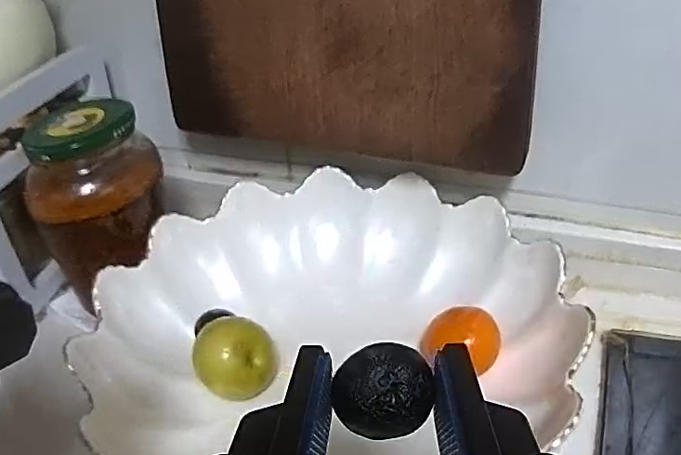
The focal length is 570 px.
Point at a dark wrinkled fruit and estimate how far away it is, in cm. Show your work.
Pixel: (386, 382)
Opposite edges: (382, 342), (382, 439)
Apparent size = 439 - 342 = 97 px
True size ≈ 2.1 cm
Depth = focal length × true size / apparent size = 570 × 2.1 / 97 = 12.3 cm
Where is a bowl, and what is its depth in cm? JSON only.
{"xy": [339, 265], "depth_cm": 40.4}
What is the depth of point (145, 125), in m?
0.483
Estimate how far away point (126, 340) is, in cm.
31.2
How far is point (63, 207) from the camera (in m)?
0.326
